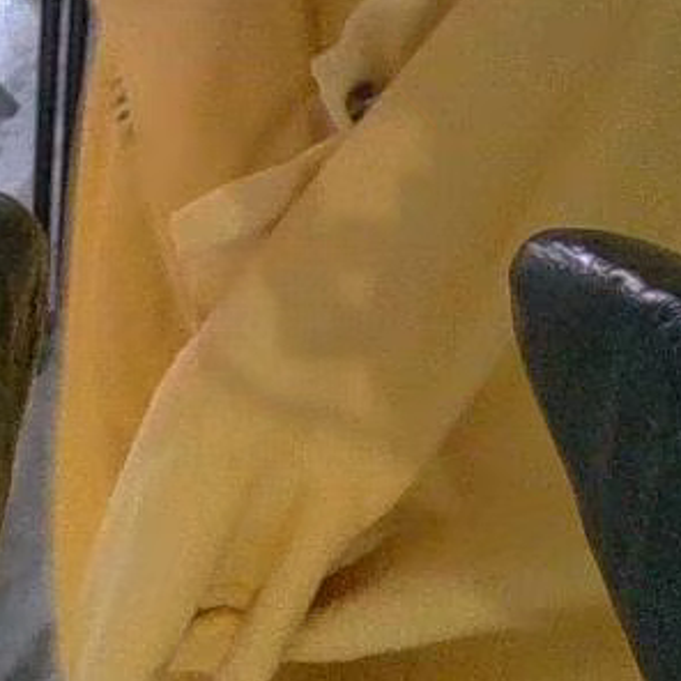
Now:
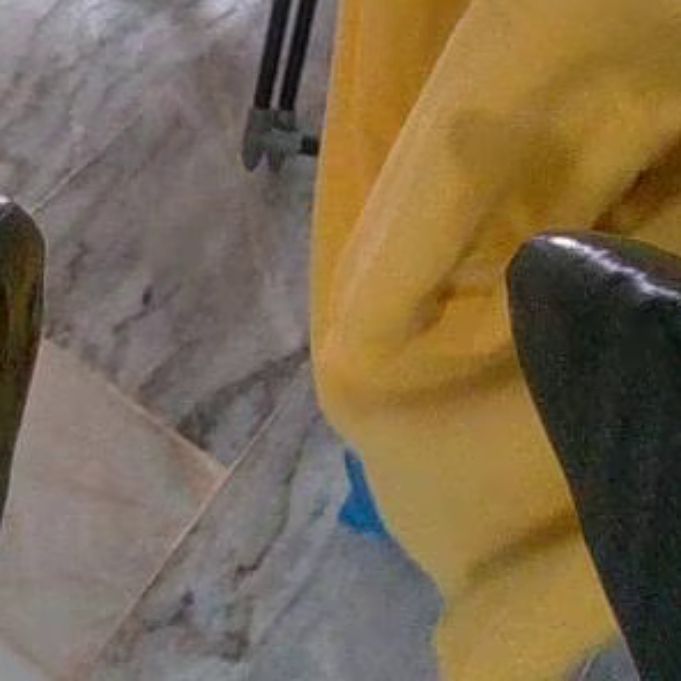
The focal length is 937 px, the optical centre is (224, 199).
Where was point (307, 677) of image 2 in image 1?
out of view
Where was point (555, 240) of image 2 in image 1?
on the gripper
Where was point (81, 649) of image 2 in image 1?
out of view
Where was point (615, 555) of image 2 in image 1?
on the gripper
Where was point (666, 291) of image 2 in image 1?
on the gripper
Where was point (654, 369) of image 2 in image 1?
on the gripper
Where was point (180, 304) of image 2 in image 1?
out of view
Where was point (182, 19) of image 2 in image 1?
out of view
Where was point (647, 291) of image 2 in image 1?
on the gripper
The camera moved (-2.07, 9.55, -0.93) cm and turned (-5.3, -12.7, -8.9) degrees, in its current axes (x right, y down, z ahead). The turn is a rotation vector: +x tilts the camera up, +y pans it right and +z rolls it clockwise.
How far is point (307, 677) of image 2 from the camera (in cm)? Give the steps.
Match in image 1: out of view, so can't triangulate
Estimated depth ≈ 65.5 cm
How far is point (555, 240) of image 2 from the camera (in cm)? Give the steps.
Match in image 1: it moves with the camera, so can't triangulate
Estimated depth ≈ 9.9 cm
